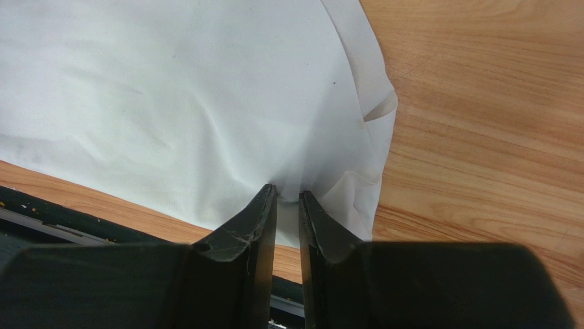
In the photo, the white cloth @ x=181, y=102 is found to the left of the gripper.
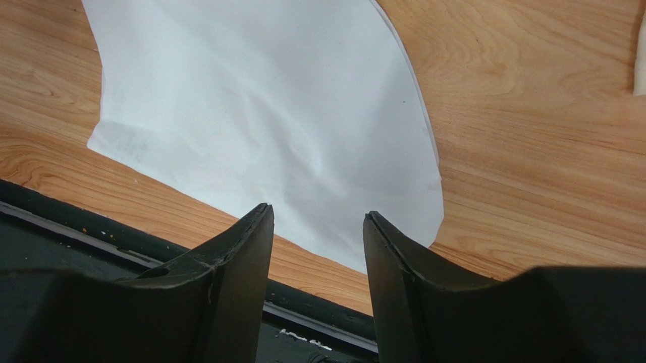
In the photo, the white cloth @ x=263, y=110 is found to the left of the gripper.
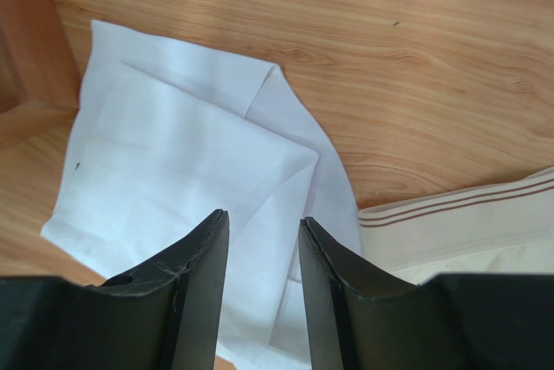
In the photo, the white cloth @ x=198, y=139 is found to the left of the gripper.
